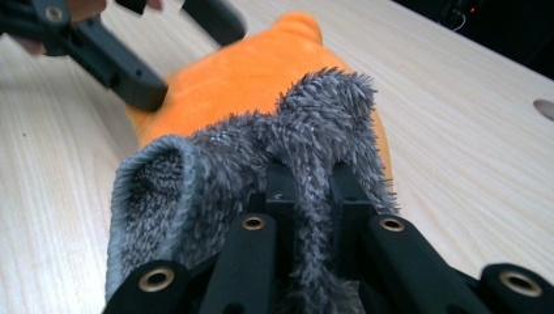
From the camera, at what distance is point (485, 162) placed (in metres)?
0.257

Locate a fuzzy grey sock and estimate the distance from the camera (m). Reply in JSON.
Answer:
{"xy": [261, 157], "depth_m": 0.095}

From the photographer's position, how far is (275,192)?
77 millimetres

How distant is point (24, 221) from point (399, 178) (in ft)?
0.859

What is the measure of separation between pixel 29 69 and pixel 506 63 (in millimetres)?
578

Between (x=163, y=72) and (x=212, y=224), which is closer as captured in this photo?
(x=212, y=224)

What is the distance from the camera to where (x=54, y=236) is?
167 millimetres

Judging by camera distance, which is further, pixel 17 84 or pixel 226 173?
pixel 17 84

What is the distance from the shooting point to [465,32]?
162.6 centimetres

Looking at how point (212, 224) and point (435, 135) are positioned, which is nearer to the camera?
point (212, 224)

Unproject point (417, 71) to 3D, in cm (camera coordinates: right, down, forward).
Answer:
(17.8, -10.9, 35.4)

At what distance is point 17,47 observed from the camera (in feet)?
0.921

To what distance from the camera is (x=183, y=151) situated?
0.092 meters

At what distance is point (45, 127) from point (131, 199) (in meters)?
0.183

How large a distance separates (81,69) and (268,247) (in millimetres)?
300

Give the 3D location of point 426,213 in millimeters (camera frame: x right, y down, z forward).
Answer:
(113, 42, 212)

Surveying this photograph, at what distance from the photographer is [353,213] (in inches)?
2.87

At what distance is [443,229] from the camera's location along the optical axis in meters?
0.204
